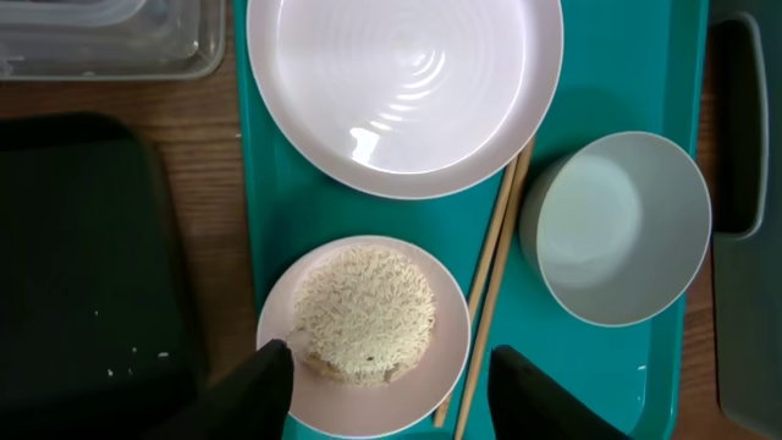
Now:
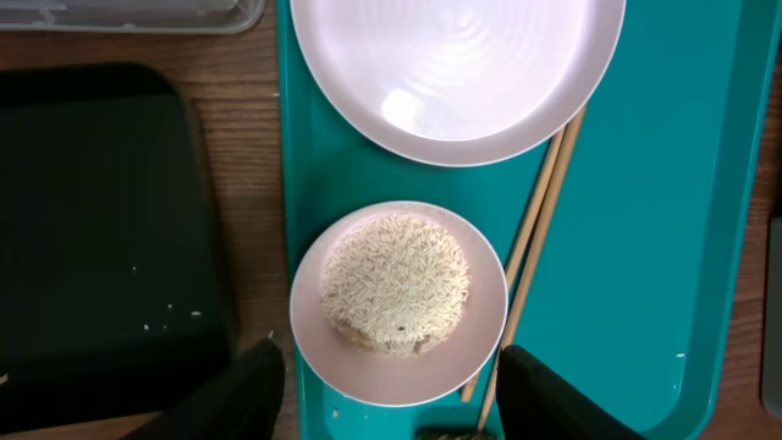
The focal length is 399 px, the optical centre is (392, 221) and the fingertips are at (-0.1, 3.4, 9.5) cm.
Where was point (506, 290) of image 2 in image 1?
[468, 315]
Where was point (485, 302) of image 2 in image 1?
[450, 327]
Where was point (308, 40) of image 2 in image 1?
[266, 82]
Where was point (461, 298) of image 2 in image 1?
[428, 325]
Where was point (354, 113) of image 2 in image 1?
[314, 151]
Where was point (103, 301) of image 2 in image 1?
[62, 348]
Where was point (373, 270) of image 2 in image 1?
[340, 302]
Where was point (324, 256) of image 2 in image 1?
[292, 289]
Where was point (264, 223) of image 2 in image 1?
[230, 260]
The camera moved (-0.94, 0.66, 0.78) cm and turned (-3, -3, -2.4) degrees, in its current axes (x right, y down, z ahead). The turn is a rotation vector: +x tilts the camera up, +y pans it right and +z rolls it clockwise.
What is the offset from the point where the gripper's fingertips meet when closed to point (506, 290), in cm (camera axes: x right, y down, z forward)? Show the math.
Match in image 1: (468, 315)
Lens distortion: small
Corrected for the turn = (468, 315) rotated by (3, 3, 2.4) degrees = (485, 298)
Parallax in x = 485 - 506 = -21 px
Pixels from centre = 485 - 392 = 93 px
Depth = (focal length × move right - pixels from centre × move ahead) / parallax = (399 × (-0.94) - 93 × 0.78) / (-21) = (-375.06 - 72.54) / (-21) = -447.6 / (-21) = 21.3 cm
Right of the camera = (x - centre x) × depth / focal length = (506 - 392) × 21.3 / 399 = 6.1 cm
Down from the camera = (y - centre y) × depth / focal length = (290 - 221) × 21.3 / 399 = 3.7 cm
Offset = (right, down, depth) - fingertips = (6.1, 3.7, 21.3) - (-0.1, 3.4, 9.5) = (6.2, 0.3, 11.8) cm
Between the fingers? no
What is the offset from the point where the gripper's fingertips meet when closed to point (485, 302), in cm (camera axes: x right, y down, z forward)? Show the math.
Match in image 1: (450, 327)
Lens distortion: small
Corrected for the turn = (450, 327) rotated by (3, 3, 2.4) degrees = (467, 308)
Parallax in x = 467 - 485 = -18 px
Pixels from centre = 467 - 392 = 75 px
Depth = (focal length × move right - pixels from centre × move ahead) / parallax = (399 × (-0.94) - 75 × 0.78) / (-18) = (-375.06 - 58.5) / (-18) = -433.56 / (-18) = 24.1 cm
Right of the camera = (x - centre x) × depth / focal length = (485 - 392) × 24.1 / 399 = 5.6 cm
Down from the camera = (y - centre y) × depth / focal length = (302 - 221) × 24.1 / 399 = 4.9 cm
Offset = (right, down, depth) - fingertips = (5.6, 4.9, 24.1) - (-0.1, 3.4, 9.5) = (5.7, 1.5, 14.6) cm
Between the fingers? no
